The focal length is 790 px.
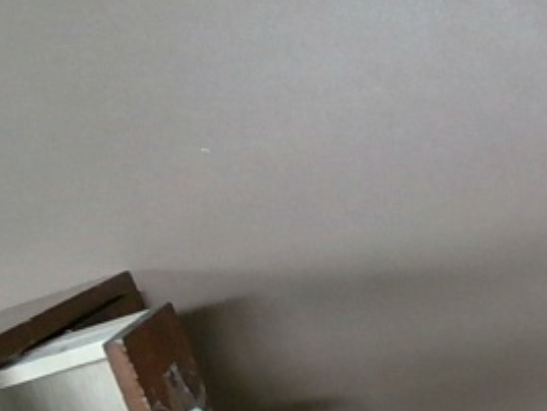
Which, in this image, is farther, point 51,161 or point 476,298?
point 51,161

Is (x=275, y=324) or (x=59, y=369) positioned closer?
(x=59, y=369)

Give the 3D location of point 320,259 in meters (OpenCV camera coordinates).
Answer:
(0.032, 0.037, 0.540)

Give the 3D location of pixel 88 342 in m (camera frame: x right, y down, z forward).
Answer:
(-0.086, 0.066, 0.392)

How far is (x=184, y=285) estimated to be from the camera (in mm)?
561

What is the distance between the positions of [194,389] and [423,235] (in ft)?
0.615

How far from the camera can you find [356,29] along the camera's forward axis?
51.3cm

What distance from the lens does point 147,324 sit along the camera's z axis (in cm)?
40.5

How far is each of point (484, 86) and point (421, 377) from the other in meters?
0.203

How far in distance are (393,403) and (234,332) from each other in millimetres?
122

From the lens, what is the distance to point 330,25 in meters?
0.516

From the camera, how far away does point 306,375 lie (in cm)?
55.4

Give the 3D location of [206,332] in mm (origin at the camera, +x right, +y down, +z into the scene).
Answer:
(-45, 89, 563)

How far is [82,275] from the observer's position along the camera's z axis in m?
0.573

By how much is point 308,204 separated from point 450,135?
105mm

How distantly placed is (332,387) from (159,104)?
0.223 m

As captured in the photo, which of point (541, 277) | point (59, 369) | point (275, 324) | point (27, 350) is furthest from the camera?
point (275, 324)

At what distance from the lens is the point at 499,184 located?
50.9 centimetres

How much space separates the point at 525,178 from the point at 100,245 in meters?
0.290

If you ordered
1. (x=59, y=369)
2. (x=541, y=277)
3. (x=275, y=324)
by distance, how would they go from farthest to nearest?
(x=275, y=324), (x=541, y=277), (x=59, y=369)

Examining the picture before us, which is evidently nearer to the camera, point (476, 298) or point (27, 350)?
point (27, 350)

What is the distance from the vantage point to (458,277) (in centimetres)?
52.3

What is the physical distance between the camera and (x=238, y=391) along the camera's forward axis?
1.854ft
